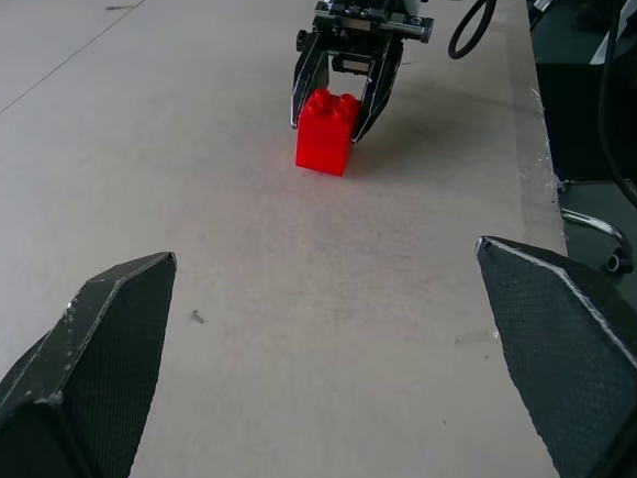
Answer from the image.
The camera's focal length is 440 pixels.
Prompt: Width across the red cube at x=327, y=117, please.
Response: Probably around 32 millimetres.

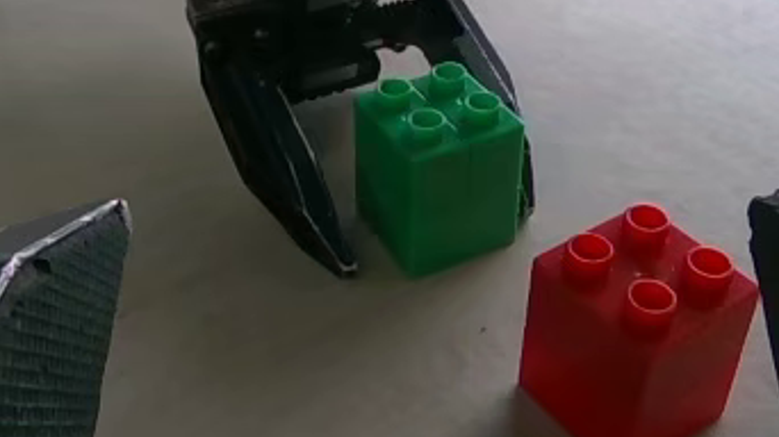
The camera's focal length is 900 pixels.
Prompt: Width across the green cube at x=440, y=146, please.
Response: Probably around 40 millimetres.

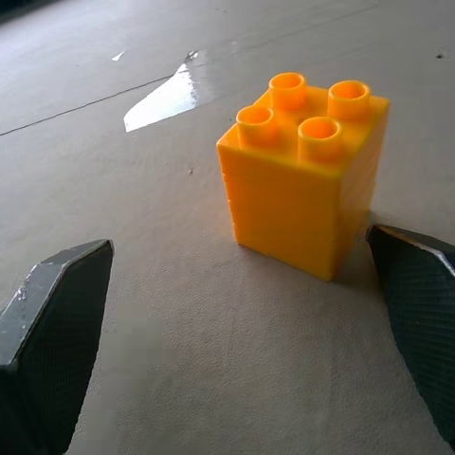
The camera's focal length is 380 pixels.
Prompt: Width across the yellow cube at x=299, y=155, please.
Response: Probably around 39 millimetres.

